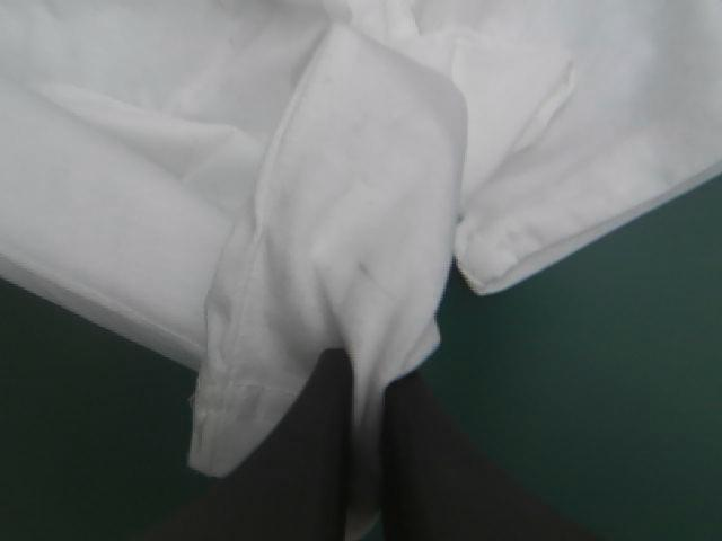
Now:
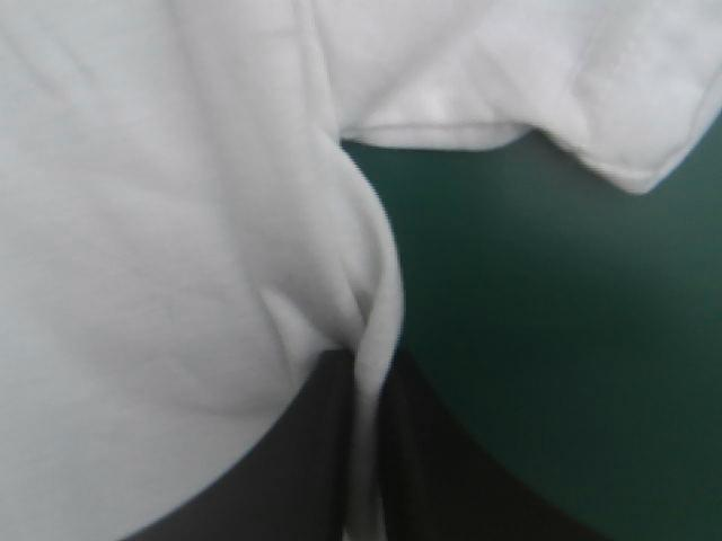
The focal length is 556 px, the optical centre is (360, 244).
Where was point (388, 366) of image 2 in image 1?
on the gripper
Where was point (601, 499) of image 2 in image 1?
out of view
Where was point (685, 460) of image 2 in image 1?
out of view
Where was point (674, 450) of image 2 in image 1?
out of view
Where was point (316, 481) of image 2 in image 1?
on the gripper
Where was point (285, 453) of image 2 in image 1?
on the gripper
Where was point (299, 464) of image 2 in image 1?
on the gripper
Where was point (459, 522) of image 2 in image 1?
on the gripper
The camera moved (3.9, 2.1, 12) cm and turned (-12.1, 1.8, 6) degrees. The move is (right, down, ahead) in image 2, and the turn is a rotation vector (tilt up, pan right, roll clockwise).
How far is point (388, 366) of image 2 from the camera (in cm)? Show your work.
Match in image 1: it moves with the camera, so can't triangulate
Depth by eye ≈ 10.8 cm
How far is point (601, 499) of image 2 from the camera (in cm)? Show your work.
Match in image 1: out of view, so can't triangulate
Depth by eye ≈ 12.6 cm
